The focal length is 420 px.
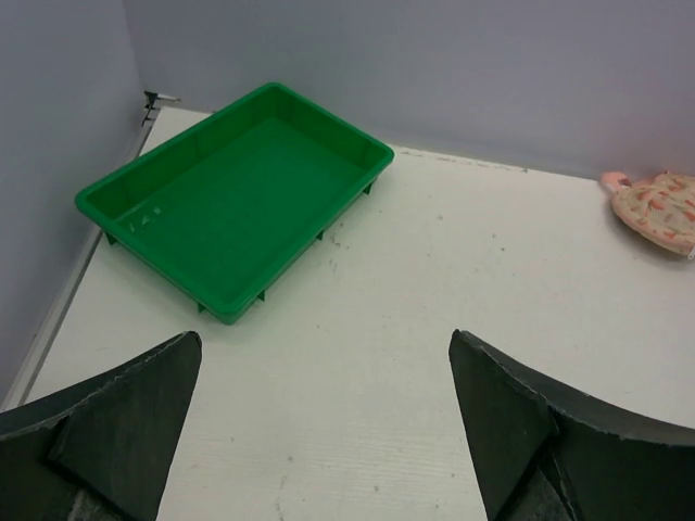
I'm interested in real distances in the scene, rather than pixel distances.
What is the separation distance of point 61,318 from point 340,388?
1.062 feet

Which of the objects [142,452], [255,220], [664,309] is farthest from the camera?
[664,309]

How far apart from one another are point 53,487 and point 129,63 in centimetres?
75.1

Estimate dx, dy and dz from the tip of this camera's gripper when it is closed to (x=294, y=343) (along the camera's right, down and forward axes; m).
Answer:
(-0.062, 0.070, 0.353)

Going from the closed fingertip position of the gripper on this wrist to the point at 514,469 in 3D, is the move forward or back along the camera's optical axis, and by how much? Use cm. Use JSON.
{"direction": "back", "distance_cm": 5.4}

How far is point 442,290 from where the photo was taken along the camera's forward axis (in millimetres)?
590

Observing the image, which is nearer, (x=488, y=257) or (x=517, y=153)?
(x=488, y=257)

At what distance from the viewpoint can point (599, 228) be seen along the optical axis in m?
0.738

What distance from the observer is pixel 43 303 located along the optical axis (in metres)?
0.483

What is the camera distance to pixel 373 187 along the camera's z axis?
683mm

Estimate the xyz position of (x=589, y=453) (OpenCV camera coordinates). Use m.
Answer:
(0.037, 0.030, 0.066)

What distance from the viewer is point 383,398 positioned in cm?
48.4

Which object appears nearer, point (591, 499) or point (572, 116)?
point (591, 499)

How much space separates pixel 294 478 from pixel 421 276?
1.004ft

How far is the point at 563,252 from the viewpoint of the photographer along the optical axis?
2.242 ft

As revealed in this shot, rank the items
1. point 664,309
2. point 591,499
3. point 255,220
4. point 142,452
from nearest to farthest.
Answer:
1. point 591,499
2. point 142,452
3. point 255,220
4. point 664,309

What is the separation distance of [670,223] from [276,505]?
0.723 m

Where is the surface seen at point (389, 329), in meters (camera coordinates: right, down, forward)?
(0.044, 0.083, 0.538)

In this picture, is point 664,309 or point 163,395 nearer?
point 163,395

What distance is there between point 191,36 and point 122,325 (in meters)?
0.457

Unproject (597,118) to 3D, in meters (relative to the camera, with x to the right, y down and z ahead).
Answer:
(0.434, -0.259, 0.747)

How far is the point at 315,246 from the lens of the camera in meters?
0.589

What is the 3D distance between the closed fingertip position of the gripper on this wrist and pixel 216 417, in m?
0.347

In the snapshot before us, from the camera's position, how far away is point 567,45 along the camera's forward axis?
2.109ft

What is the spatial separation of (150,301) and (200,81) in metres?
0.412

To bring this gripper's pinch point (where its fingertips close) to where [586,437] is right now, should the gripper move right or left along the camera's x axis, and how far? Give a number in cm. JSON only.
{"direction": "right", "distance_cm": 4.5}

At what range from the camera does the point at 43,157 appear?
463 millimetres
